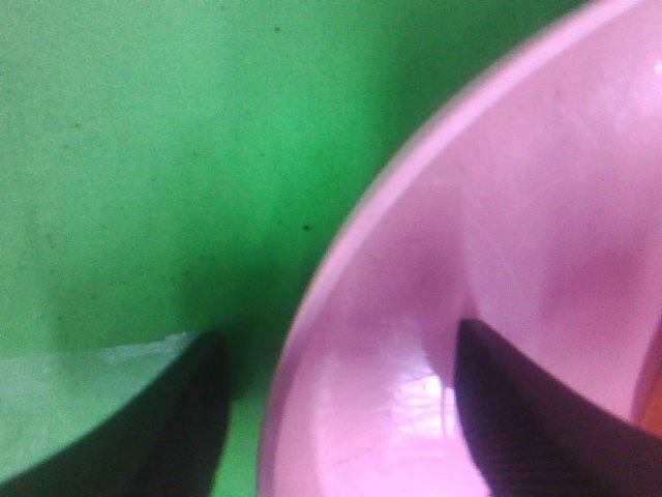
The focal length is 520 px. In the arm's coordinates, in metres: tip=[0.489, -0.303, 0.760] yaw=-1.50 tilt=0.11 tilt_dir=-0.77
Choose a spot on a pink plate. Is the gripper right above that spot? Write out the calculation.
Pink plate: pixel (495, 207)
Where the gripper would land: (332, 363)
Gap right in the image: about 0.034 m
Gap up in the image: about 0.039 m
Image right, in the arm's axes = (cos(yaw), sin(yaw)) = (cos(-1.50), sin(-1.50)) = (0.071, -0.997)
Image up, in the arm's axes = (-sin(yaw), cos(yaw)) = (0.997, 0.071)
Move = gap right * image right + gap up * image up = 0.034 * (0.071, -0.997) + 0.039 * (0.997, 0.071) = (0.041, -0.031) m
New position = tip + move = (0.489, -0.303) + (0.041, -0.031) = (0.530, -0.334) m
Distance to move = sqrt(0.041^2 + (-0.031)^2) = 0.051 m
Lined up (within 0.02 m)? 0.051 >= 0.02, so no
